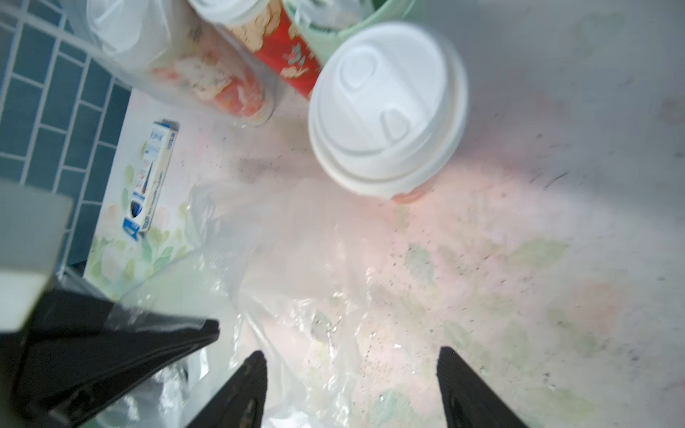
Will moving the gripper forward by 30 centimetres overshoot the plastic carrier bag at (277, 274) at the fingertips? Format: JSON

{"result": true}

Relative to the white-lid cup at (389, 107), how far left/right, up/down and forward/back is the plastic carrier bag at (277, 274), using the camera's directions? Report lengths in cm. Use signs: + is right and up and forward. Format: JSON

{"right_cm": -12.3, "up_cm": -12.7, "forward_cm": 22.4}

